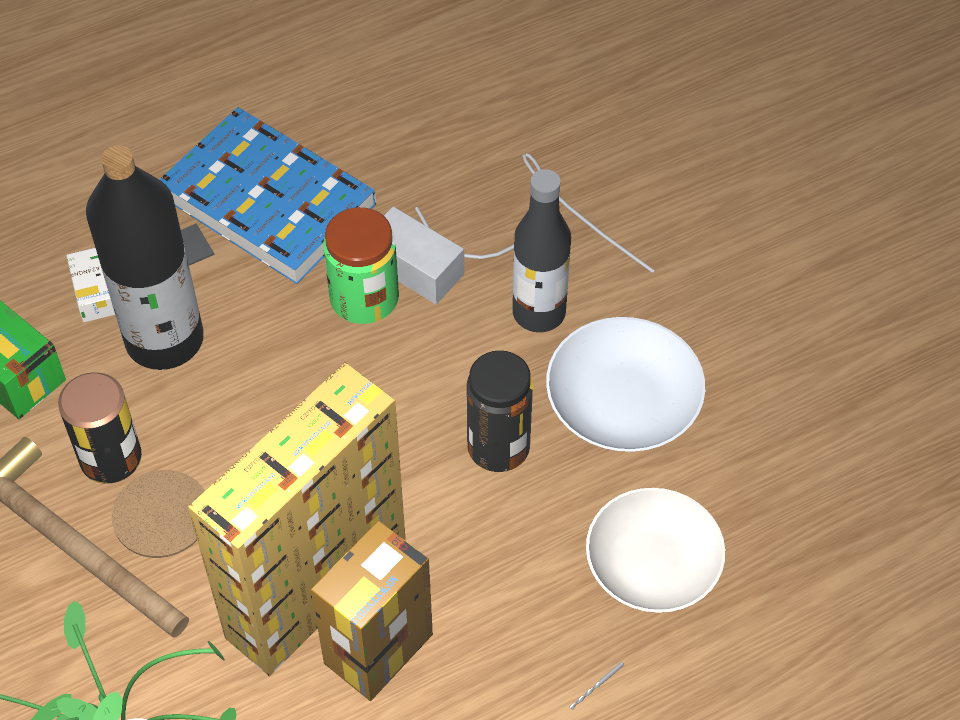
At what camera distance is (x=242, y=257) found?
206.9 centimetres

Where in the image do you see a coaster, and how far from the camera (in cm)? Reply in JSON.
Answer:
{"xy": [156, 513], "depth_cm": 188.5}

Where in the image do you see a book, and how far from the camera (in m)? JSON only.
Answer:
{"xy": [264, 192], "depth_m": 2.085}

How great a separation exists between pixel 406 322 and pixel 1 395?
44.4 cm

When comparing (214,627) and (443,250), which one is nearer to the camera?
(214,627)

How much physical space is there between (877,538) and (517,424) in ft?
1.288

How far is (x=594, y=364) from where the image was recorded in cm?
198.3

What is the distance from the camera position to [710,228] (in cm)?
209.2

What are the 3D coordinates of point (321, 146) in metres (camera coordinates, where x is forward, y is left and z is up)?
(2.158, 0.188, 0.254)

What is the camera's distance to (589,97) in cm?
219.9

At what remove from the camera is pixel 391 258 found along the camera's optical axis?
194.6 cm

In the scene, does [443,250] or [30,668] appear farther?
[443,250]

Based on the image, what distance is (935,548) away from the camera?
1.868 metres

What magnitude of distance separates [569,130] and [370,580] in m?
0.728

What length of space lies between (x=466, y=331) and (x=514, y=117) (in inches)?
12.39

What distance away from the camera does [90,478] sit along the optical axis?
190.5 cm

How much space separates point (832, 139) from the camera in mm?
2164

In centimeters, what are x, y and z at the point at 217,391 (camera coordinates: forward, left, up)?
(197.1, 28.5, -3.4)

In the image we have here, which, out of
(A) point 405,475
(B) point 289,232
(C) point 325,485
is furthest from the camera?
(B) point 289,232
